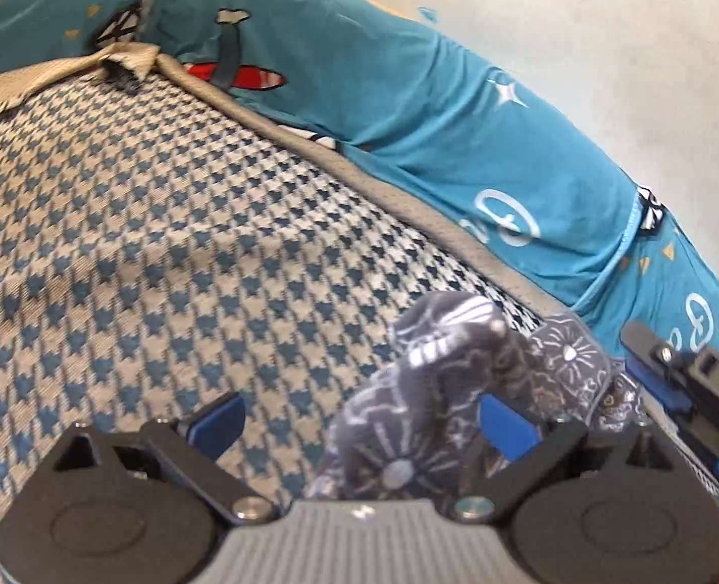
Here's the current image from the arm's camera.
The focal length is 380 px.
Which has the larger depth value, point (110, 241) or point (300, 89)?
point (300, 89)
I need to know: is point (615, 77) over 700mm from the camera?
no
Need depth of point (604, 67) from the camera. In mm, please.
320mm
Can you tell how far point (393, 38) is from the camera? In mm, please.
338mm
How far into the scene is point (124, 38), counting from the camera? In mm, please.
360mm
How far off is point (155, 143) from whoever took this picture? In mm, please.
289mm
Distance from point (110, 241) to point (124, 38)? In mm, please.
392mm
